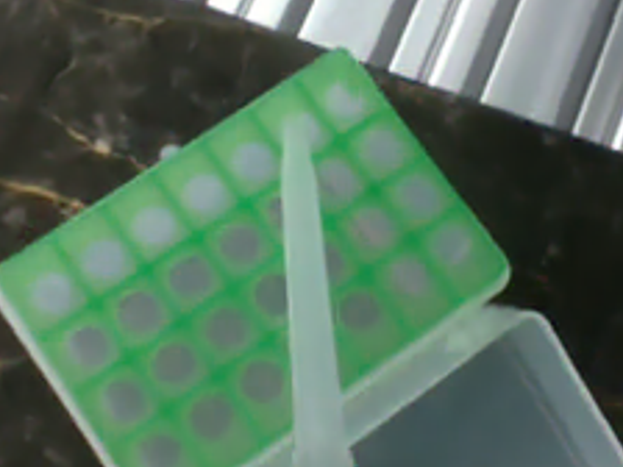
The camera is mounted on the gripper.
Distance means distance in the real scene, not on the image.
Point (588, 112) and point (549, 145) are one inch apart.
The scene depth at point (616, 332) is nineteen inches.
The camera sees point (549, 145) at a depth of twenty inches.
The segment joining point (532, 137) and point (301, 37) has a length of four inches.
The segment joining point (84, 126) and point (296, 23) has a length of four inches.
